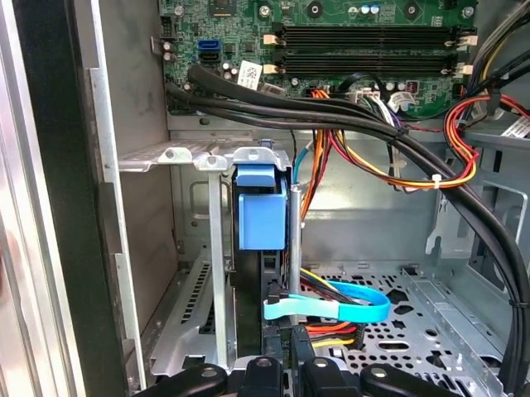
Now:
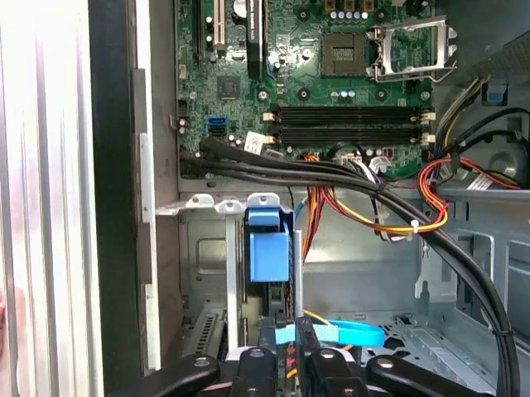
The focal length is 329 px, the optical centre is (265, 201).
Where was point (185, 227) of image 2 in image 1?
[178, 168]
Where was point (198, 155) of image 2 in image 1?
[187, 87]
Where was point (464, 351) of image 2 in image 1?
[471, 308]
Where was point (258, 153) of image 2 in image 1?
[255, 88]
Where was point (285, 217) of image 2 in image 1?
[282, 174]
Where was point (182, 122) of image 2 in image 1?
[167, 46]
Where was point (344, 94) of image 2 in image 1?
[364, 10]
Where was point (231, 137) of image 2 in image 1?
[226, 65]
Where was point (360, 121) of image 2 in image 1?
[382, 46]
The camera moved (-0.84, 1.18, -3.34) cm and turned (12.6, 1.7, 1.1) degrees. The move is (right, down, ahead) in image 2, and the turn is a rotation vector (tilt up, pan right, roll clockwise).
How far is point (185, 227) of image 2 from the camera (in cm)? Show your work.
Same point in image 1: (178, 168)
Lens distortion: small
Without the rotation = (178, 168) rotated by (-12.6, -1.7, -1.1) degrees = (167, 242)
Shift in x = 167 - 185 = -18 px
Pixels from centre = 167 - 265 = -98 px
Depth = (focal length * move right - pixels from centre * move ahead) / shift = (329 * (-0.84) - (-98) * (-3.34)) / (-18) = (-276.36 - 327.32) / (-18) = -603.68 / (-18) = 33.5 cm
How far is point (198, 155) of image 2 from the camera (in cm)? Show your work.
Same point in image 1: (187, 87)
Lens distortion: small
Without the rotation = (187, 87) rotated by (-12.6, -1.7, -1.1) degrees = (179, 164)
Shift in x = 179 - 198 = -19 px
Pixels from centre = 179 - 265 = -86 px
Depth = (focal length * move right - pixels from centre * move ahead) / shift = (329 * (-0.84) - (-86) * (-3.34)) / (-19) = (-276.36 - 287.24) / (-19) = -563.6 / (-19) = 29.7 cm
